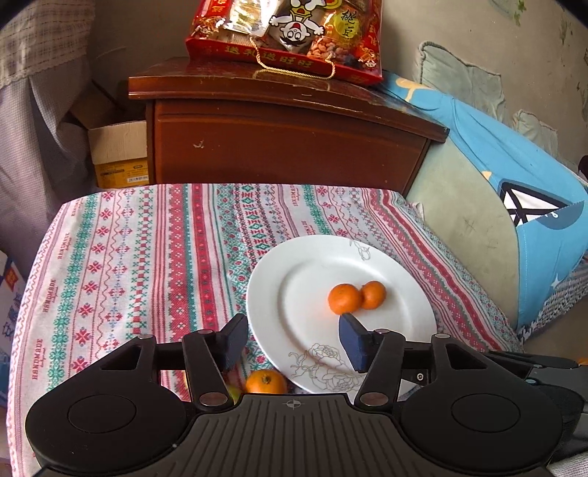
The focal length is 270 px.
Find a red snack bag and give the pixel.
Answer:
[290,33]

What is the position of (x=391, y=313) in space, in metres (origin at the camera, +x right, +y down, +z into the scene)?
(0.105, 0.065, 0.281)

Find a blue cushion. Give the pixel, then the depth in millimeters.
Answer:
[515,191], 285 millimeters

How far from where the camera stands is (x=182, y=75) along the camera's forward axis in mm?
249

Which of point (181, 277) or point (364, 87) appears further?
point (364, 87)

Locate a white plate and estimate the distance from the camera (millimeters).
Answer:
[404,293], 299 millimeters

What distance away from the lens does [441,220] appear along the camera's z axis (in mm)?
430

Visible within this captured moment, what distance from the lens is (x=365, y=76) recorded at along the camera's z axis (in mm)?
476

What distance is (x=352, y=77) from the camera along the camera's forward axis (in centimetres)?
48.2

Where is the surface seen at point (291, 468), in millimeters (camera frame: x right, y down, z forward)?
(-1, 38, 38)

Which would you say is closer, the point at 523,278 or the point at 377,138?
the point at 523,278

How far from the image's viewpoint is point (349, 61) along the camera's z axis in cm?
44.9

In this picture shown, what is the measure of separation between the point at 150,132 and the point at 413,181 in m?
0.46

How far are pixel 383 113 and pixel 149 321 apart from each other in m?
0.39

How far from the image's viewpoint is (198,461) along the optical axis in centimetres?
3.8

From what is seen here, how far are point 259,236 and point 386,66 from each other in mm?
687

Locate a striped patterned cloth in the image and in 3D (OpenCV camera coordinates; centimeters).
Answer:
(146, 257), at (-16.0, 0.4, 26.6)

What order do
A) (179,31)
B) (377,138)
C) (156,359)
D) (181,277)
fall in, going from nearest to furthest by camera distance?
(156,359)
(181,277)
(377,138)
(179,31)

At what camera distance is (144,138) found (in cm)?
40.0

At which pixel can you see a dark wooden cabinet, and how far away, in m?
(287,146), 0.365 m

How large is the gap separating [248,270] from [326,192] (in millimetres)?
200

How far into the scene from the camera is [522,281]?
0.28 metres

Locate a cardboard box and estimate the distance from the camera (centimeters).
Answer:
(117, 154), 39.7 centimeters
